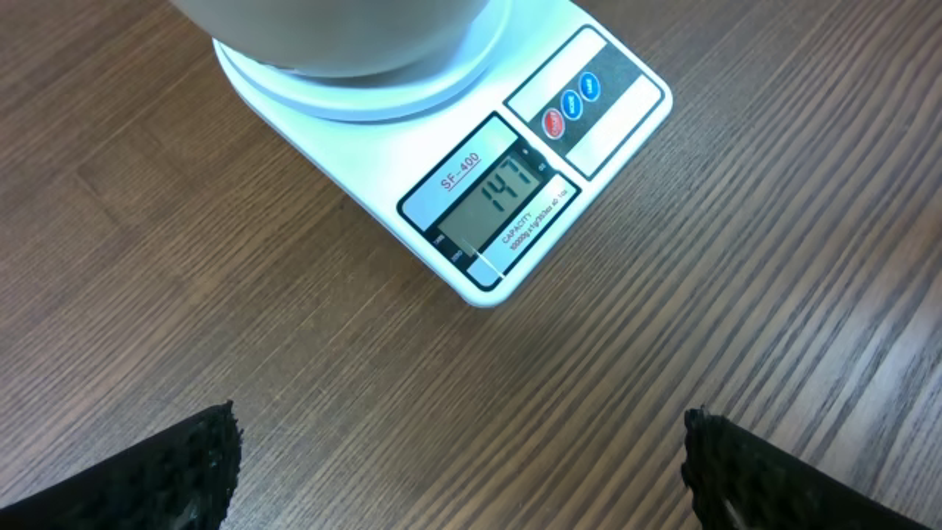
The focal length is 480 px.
For the TCP to reach the scale located at 476,142, what translation is needed in the TCP frame? Use mm. Roughly is fine.
right: 2mm, then up: 27mm, then forward: 150mm
In the direction the gripper is pointing, how far off is the display located at 508,184? Use mm. Roughly is fine.
139mm
how far is the display located at 508,184 off the gripper centerline, left or right? Use mm. Roughly is fine.
right: 16mm
